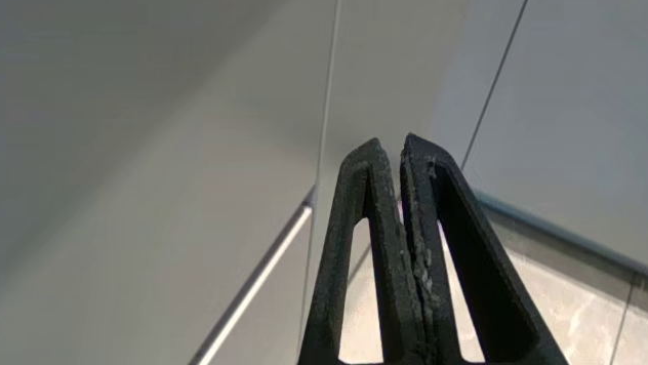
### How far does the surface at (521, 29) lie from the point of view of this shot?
It's 0.736 m away.

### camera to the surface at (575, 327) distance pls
It's about 0.951 m away.

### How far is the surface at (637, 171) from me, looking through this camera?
Around 0.807 m.

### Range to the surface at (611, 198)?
0.855 m.

